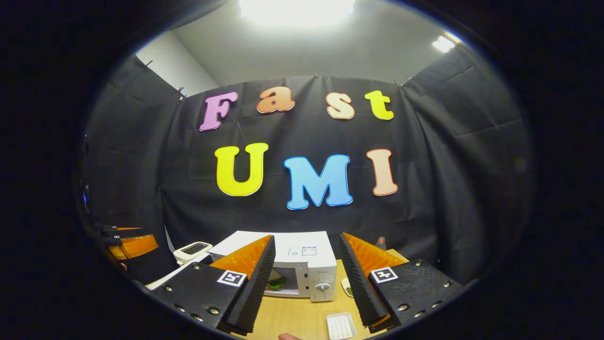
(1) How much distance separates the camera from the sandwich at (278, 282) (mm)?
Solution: about 446 millimetres
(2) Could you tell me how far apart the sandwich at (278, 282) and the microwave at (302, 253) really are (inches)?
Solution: about 9.0 inches
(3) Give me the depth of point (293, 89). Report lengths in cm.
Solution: about 85.1 centimetres
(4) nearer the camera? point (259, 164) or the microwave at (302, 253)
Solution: the microwave at (302, 253)
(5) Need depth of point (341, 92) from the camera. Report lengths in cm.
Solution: about 87.5 centimetres
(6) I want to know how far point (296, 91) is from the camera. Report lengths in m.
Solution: about 0.848 metres
